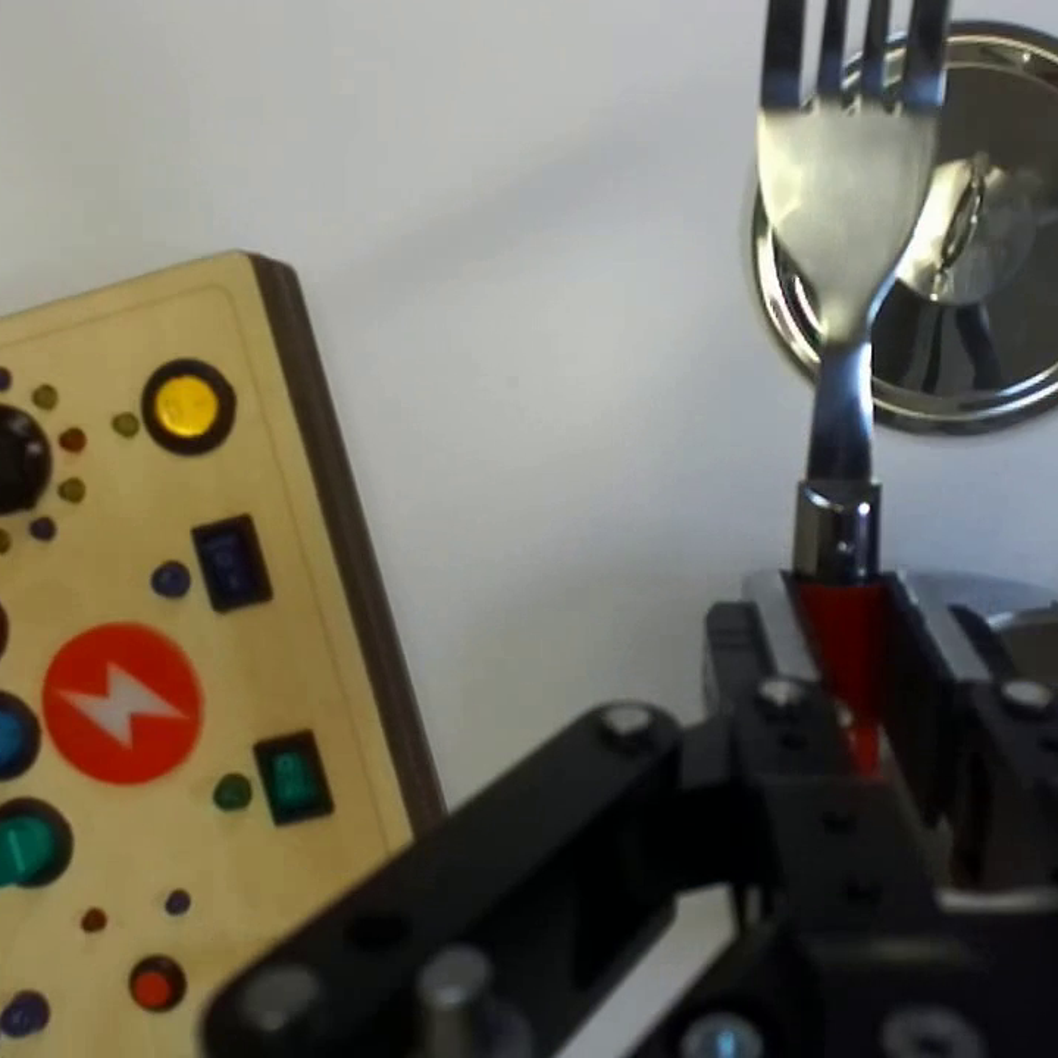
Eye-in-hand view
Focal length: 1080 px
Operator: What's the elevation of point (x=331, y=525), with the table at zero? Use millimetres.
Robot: 23 mm
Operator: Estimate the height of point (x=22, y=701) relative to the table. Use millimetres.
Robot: 28 mm
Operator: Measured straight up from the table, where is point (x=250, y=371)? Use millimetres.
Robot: 27 mm
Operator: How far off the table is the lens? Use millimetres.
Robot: 280 mm
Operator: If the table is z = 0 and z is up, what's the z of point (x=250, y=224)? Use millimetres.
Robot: 0 mm
